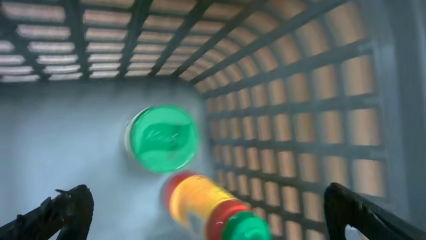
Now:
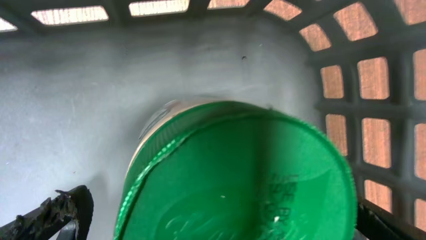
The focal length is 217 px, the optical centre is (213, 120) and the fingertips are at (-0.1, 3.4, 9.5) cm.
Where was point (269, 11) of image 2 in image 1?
[183, 77]
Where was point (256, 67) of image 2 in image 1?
[179, 99]
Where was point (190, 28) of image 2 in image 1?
[148, 83]
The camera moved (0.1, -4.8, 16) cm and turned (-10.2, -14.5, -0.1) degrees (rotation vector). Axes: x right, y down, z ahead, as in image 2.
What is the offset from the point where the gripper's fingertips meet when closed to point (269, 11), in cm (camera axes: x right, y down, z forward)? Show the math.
Match in image 1: (183, 77)
Lens distortion: small
Corrected for the turn = (183, 77) rotated by (10.2, 14.5, 0.1) degrees = (238, 35)
Parallax in x = 238 − 269 = -31 px
Pixels from centre = 238 − 213 = 25 px
Depth = (focal length × move right − pixels from centre × move ahead) / parallax = (217 × 0.1 − 25 × 16) / (-31) = (21.7 − 400) / (-31) = -378.3 / (-31) = 12.2 cm
Right of the camera = (x − centre x) × depth / focal length = (269 − 213) × 12.2 / 217 = 3.1 cm
Down from the camera = (y − centre y) × depth / focal length = (11 − 120) × 12.2 / 217 = -6.1 cm
From the fingertips = (right, down, depth) − fingertips = (3.1, -6.1, 12.2) − (-0.1, 3.4, 9.5) = (3.2, -9.5, 2.7) cm
Would the fingertips close on that exact spot? no
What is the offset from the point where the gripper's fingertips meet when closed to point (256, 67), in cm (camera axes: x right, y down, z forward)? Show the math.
Match in image 1: (179, 99)
Lens distortion: small
Corrected for the turn = (179, 99) rotated by (10.2, 14.5, 0.1) degrees = (234, 59)
Parallax in x = 234 − 256 = -22 px
Pixels from centre = 234 − 213 = 21 px
Depth = (focal length × move right − pixels from centre × move ahead) / parallax = (217 × 0.1 − 21 × 16) / (-22) = (21.7 − 336) / (-22) = -314.3 / (-22) = 14.3 cm
Right of the camera = (x − centre x) × depth / focal length = (256 − 213) × 14.3 / 217 = 2.8 cm
Down from the camera = (y − centre y) × depth / focal length = (67 − 120) × 14.3 / 217 = -3.5 cm
From the fingertips = (right, down, depth) − fingertips = (2.8, -3.5, 14.3) − (-0.1, 3.4, 9.5) = (2.9, -6.9, 4.8) cm
Would the fingertips close on that exact spot? no
